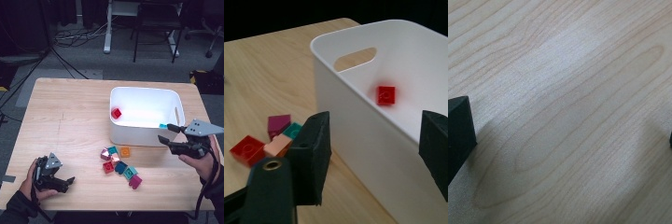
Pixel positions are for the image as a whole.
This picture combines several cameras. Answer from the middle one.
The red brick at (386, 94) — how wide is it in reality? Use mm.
Roughly 34 mm
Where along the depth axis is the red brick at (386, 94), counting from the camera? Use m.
Roughly 0.371 m
